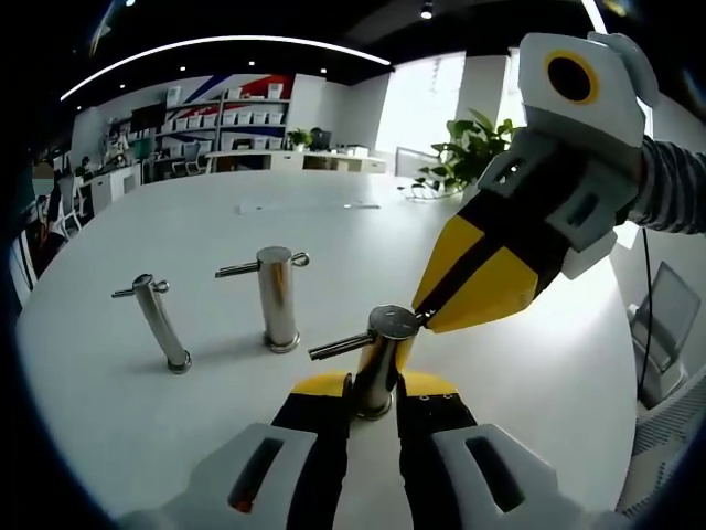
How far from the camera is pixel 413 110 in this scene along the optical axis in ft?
10.043

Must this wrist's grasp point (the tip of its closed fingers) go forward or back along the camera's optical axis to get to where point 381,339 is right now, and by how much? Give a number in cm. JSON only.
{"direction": "back", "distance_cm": 3.2}

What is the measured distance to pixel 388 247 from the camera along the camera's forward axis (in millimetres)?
310

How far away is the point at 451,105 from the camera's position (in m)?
2.467

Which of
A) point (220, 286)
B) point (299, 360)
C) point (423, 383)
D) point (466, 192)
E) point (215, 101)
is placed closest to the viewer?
point (423, 383)

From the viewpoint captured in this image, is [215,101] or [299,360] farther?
[215,101]

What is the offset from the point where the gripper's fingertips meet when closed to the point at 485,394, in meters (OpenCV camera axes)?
(0.075, 0.025, 0.010)

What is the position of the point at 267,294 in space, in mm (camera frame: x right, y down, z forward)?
(-53, 13, 117)

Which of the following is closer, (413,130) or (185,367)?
(185,367)

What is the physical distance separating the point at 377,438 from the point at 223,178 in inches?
32.71

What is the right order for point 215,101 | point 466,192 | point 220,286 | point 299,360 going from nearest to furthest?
point 299,360, point 220,286, point 466,192, point 215,101

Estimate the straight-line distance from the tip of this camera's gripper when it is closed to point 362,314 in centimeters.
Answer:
7.3

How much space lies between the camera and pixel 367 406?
0.342ft

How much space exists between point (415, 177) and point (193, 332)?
5.514 ft

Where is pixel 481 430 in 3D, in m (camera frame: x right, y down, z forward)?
(0.035, 0.049, 0.053)

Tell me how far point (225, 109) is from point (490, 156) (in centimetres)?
516.5

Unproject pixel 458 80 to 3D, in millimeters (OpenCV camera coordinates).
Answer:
(1248, -2619, 2243)

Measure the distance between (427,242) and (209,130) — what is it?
5.183 metres

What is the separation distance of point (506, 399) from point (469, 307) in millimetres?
101

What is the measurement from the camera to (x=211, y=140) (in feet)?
11.021

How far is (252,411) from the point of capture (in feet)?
0.314

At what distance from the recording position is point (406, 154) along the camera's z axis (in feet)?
4.910

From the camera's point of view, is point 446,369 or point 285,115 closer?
point 446,369

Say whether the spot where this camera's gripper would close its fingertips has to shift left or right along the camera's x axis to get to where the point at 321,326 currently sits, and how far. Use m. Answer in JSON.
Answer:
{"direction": "left", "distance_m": 0.037}

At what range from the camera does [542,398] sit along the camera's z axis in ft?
0.393

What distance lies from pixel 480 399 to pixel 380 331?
10.0 centimetres

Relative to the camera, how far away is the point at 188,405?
83mm
